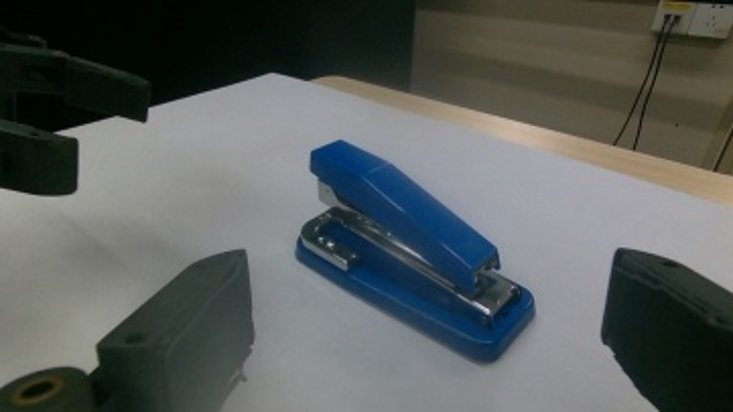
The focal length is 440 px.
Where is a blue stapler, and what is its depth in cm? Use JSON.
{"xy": [388, 244], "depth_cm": 22.4}
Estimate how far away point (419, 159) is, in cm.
36.0
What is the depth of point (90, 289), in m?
0.237
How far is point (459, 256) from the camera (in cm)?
19.6
